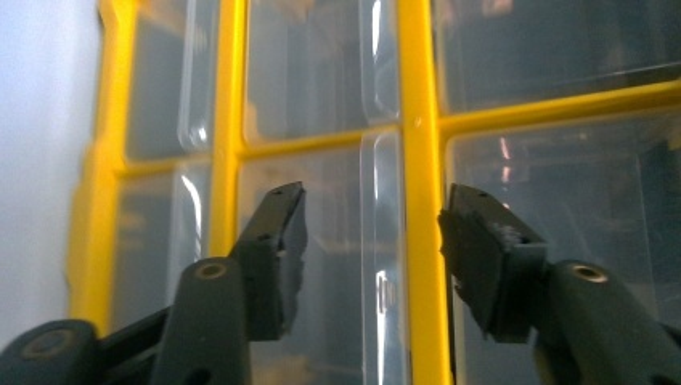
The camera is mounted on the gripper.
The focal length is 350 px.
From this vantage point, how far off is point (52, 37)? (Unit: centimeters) From the viewpoint of this photo, point (52, 37) is 20.6 cm away.
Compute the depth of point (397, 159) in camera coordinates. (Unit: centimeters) The camera sees point (397, 159) at a depth of 13.2 cm.
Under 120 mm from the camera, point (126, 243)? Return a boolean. False
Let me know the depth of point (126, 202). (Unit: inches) The estimated depth of point (126, 202) from the camera is 8.0 in.
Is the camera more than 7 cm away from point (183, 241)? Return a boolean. True
